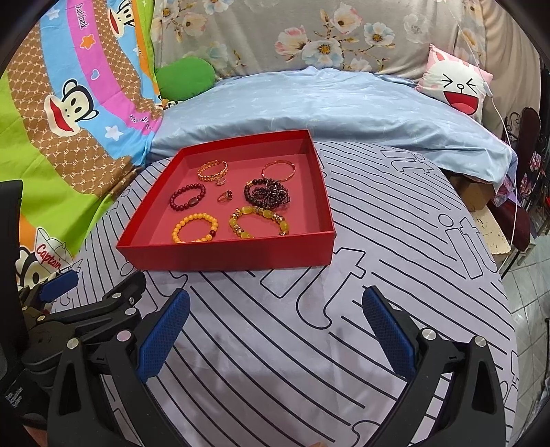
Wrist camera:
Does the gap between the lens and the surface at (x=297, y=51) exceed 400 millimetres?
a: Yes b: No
a: Yes
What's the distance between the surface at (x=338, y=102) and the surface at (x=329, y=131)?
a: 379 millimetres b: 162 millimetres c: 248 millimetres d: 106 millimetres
b: 162 millimetres
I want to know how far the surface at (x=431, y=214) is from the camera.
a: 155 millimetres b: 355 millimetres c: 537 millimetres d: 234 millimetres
d: 234 millimetres
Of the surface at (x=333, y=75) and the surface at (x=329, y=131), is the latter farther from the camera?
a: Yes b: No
b: No
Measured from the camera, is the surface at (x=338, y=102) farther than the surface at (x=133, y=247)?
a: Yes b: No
a: Yes
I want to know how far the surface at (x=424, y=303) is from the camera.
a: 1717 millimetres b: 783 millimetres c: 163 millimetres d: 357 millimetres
c: 163 millimetres
